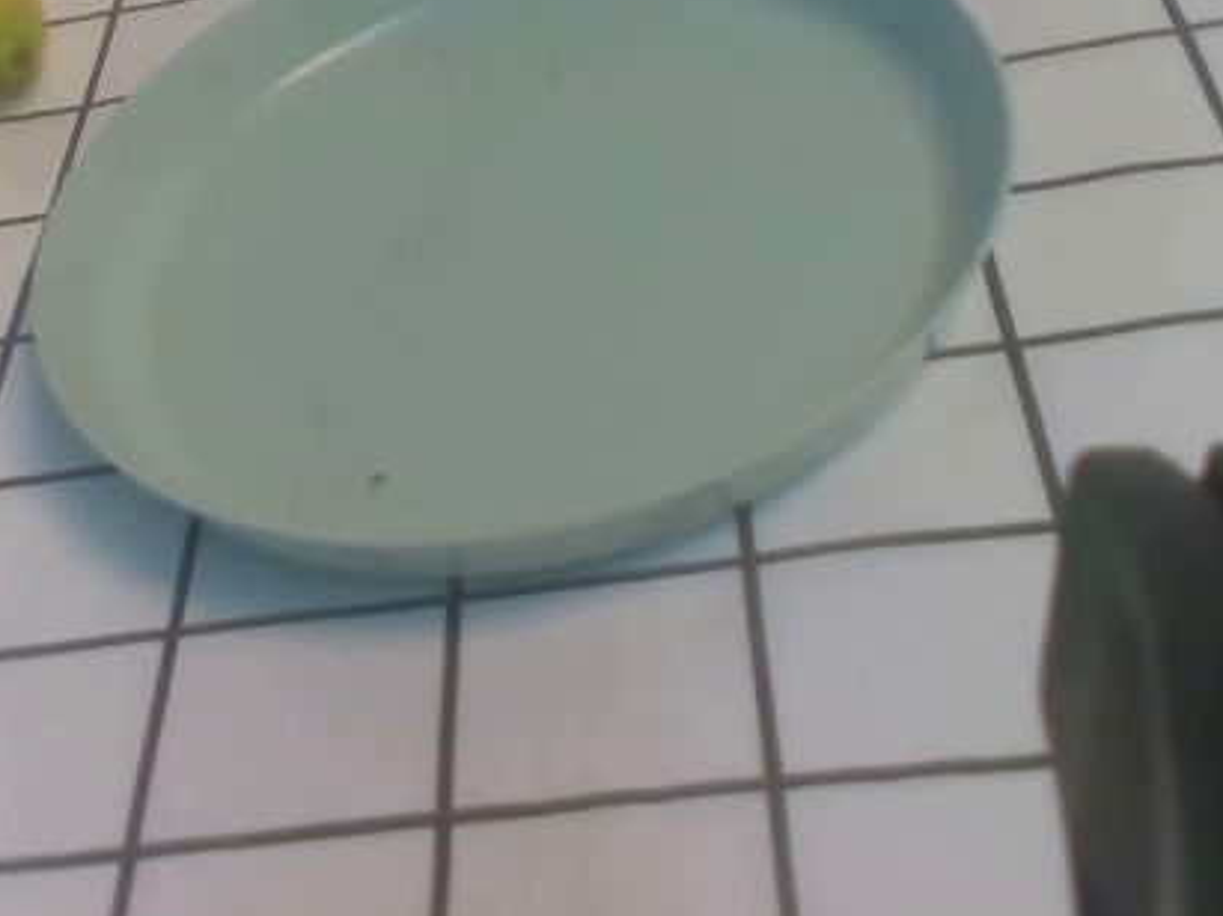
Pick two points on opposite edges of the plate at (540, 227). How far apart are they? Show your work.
Physical size ≈ 17.9 cm
Edge pixels: (44, 358), (1008, 117)
Apparent size = √((1008 - 44)² + (358 - 117)²) = 994 px
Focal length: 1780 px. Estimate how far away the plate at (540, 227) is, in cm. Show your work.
Distance = focal length × physical size / apparent size = 1780 × 17.9 / 994 = 32.1 cm
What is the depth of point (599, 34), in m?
0.39
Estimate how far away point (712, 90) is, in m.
0.36
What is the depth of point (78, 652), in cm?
29.2
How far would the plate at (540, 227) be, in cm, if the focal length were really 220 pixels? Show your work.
Distance = focal length × physical size / apparent size = 220 × 17.9 / 994 = 4.0 cm
